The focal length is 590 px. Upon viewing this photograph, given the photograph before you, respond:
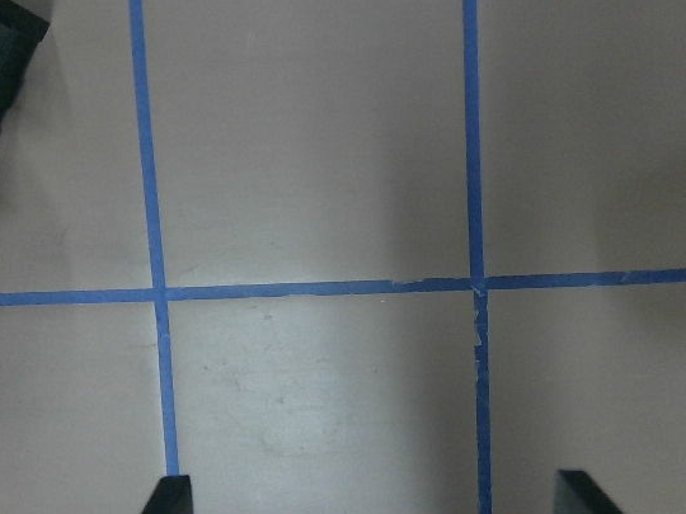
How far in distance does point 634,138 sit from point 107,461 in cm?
47.1

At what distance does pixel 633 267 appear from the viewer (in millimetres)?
434

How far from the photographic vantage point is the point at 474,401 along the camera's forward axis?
17.61 inches

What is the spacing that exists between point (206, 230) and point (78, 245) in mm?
103

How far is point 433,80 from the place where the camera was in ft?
1.415

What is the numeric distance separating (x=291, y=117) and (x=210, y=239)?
0.111 meters

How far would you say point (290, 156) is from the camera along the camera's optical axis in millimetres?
440

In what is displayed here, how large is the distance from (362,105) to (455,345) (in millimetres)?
192

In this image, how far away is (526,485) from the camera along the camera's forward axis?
45.0 cm

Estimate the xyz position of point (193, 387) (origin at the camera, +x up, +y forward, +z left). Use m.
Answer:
(-0.103, 0.457, 0.118)

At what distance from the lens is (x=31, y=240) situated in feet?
1.489

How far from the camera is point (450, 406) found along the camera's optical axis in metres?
0.448

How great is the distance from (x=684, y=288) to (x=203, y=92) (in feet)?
1.251

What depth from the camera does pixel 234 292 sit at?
1.475 feet

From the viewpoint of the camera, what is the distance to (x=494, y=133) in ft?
1.417

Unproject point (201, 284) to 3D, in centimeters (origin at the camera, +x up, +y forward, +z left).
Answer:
(-2.2, 45.0, 10.9)

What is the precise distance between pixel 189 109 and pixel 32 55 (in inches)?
4.96

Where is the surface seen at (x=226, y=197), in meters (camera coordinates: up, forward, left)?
(0.045, 0.444, 0.088)
